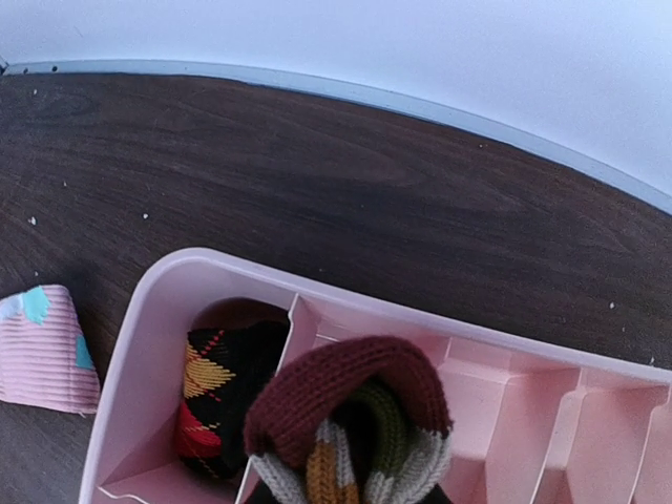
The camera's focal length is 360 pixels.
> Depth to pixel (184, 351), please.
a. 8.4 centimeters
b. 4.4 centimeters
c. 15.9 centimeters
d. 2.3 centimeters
c
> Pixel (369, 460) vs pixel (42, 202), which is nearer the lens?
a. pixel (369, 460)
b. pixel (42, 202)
a
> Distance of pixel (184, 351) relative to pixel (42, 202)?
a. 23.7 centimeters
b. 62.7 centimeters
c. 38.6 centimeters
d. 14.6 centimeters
a
